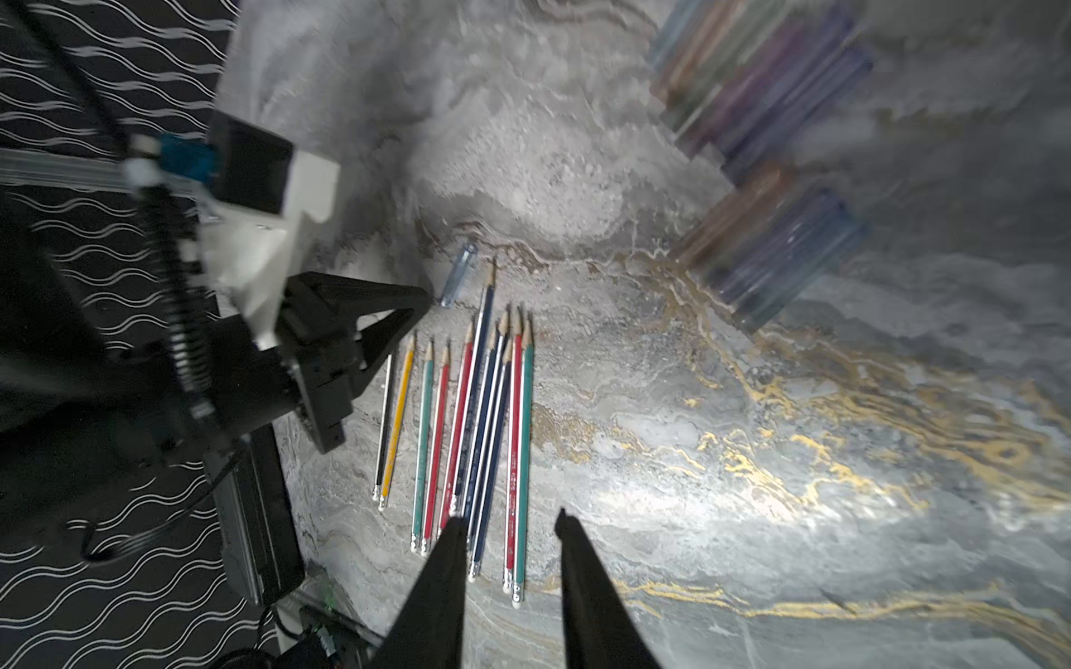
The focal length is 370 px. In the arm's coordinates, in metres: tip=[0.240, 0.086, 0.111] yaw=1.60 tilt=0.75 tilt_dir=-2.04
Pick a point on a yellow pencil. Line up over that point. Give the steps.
Yellow pencil: at (407, 370)
Where the gripper would land: (663, 418)
Gap right in the image ≈ -0.204 m
Gap up in the image ≈ -0.010 m (as if seen from straight overhead; perspective puts the point's pixel above the landing spot)
Image right, in the arm's axes = (cos(yaw), sin(yaw)) = (cos(1.60), sin(1.60)) = (-0.029, 1.000)
Image up, in the arm's axes = (-sin(yaw), cos(yaw)) = (-1.000, -0.029)
Move = gap right * image right + gap up * image up = -0.204 * (-0.029, 1.000) + (-0.010) * (-1.000, -0.029) = (0.016, -0.204) m
Goal = tip + move = (0.240, 0.086) + (0.016, -0.204) = (0.256, -0.118) m
Distance to move = sqrt(0.016^2 + (-0.204)^2) = 0.205 m
Already lined up (within 0.02 m)? 0.205 >= 0.02, so no
